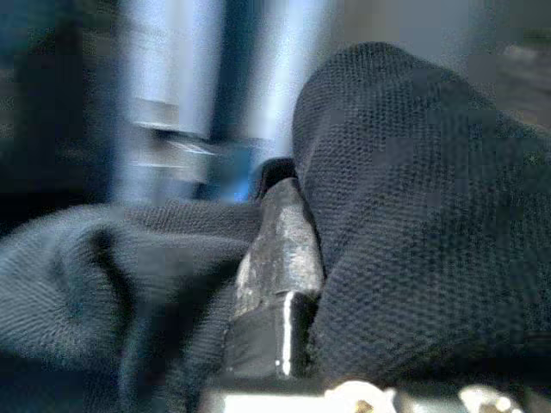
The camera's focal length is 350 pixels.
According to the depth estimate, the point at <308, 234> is 0.06m from the camera.
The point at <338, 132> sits 0.07m from the camera.
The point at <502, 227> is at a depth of 0.05m.
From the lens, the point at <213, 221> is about 0.09m away.
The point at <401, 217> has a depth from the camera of 0.05m.
